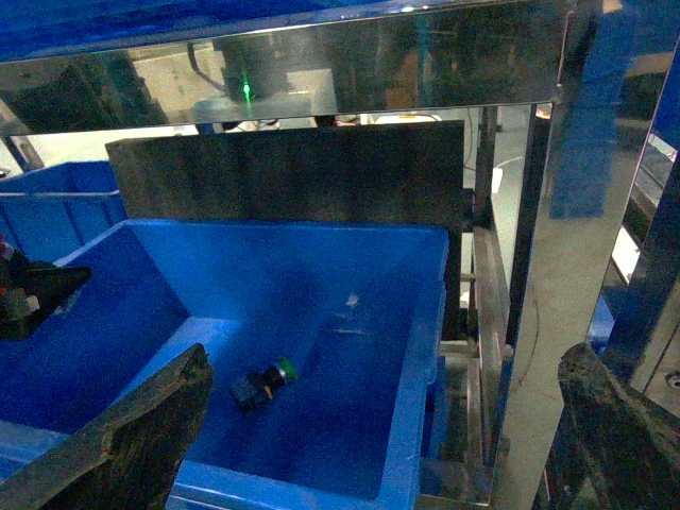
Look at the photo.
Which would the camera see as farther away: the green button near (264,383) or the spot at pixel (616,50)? green button near (264,383)
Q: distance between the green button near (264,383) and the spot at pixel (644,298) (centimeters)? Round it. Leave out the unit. 39
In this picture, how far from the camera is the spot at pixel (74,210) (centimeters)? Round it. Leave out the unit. 88
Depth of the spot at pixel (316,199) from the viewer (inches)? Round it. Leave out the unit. 21
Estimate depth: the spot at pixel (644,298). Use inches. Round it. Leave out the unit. 11
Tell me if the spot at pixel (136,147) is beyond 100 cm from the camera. no
